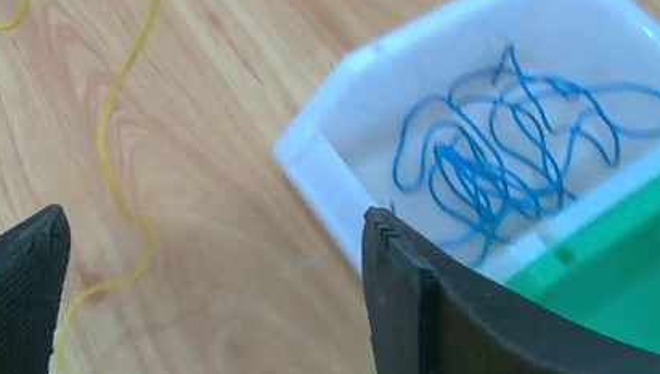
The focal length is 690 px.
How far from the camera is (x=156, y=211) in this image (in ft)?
1.188

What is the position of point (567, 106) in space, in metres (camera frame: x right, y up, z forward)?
(0.127, 0.044, 0.391)

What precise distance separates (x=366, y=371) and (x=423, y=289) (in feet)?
0.807

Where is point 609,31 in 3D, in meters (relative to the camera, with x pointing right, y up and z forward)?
(0.138, 0.079, 0.359)

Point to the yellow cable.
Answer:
(116,92)

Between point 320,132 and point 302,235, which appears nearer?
point 320,132

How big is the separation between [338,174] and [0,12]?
24.9 cm

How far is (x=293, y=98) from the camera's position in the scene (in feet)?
1.316

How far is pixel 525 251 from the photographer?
0.287 m

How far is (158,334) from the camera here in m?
0.334

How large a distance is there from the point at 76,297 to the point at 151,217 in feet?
0.183

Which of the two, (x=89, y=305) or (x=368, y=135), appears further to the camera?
(x=368, y=135)

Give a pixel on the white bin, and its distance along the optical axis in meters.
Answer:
(325, 162), 0.337 meters

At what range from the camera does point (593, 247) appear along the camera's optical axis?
0.950 feet

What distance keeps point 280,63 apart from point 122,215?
132 mm

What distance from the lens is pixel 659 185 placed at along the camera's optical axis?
0.305 metres

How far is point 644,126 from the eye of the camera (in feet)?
1.188

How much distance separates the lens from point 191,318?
339mm

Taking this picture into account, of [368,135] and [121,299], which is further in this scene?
[368,135]
